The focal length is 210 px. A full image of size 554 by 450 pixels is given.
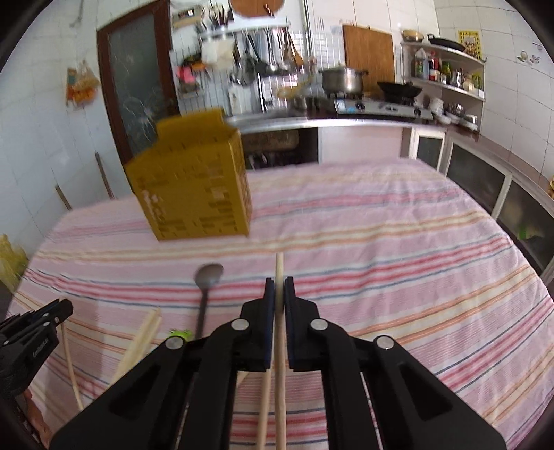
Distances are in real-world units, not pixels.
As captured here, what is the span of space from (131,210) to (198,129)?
0.811 feet

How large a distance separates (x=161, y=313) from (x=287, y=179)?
30.2 centimetres

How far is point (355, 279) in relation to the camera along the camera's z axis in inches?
8.21

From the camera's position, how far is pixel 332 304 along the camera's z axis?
19.0cm

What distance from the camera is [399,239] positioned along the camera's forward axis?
0.803ft

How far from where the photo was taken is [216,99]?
4.067ft

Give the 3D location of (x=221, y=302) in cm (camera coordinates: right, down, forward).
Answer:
(-5.6, 7.9, 20.4)

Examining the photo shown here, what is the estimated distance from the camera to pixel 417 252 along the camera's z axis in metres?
0.221

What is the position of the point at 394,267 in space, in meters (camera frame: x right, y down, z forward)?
(0.131, 0.047, 0.211)

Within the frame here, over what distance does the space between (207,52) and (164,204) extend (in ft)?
4.001

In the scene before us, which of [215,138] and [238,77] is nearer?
[215,138]

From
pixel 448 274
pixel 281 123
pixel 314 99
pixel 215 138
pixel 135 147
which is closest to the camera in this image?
pixel 448 274

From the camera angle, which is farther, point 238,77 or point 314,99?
point 314,99

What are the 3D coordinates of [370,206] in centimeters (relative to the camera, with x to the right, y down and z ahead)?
(14.3, -2.8, 30.6)

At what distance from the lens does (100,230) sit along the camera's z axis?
0.332m

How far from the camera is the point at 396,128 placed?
99.9 cm

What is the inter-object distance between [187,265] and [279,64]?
54.15 inches

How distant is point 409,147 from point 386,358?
4.331ft

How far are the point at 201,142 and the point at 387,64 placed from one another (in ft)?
5.600

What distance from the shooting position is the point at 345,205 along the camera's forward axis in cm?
31.2

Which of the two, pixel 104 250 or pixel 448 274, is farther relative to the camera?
pixel 104 250

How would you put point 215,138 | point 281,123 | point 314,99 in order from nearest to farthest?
point 215,138
point 281,123
point 314,99

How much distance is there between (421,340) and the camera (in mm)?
139
